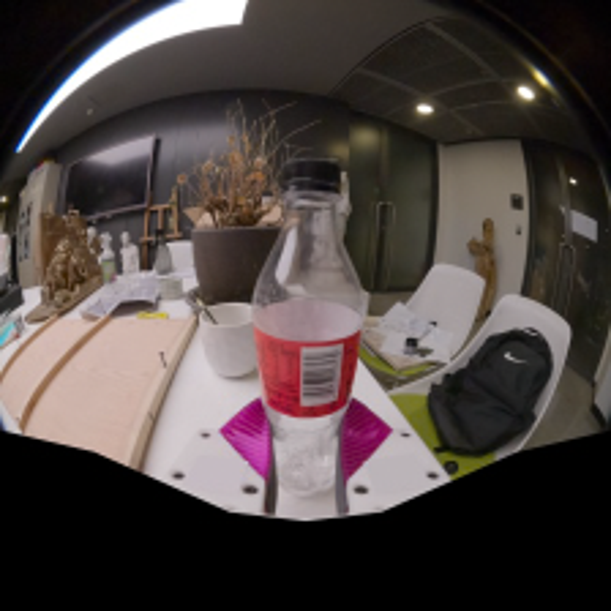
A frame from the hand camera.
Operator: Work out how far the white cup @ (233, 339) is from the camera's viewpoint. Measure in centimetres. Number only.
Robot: 29.2
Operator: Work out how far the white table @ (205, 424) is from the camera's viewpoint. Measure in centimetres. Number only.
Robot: 23.2
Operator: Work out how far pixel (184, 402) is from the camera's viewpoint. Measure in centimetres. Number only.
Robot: 26.0
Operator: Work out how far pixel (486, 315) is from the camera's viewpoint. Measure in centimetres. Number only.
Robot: 260.1
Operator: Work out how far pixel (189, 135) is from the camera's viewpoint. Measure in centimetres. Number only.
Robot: 189.5
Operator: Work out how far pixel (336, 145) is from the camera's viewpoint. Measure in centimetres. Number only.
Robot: 248.3
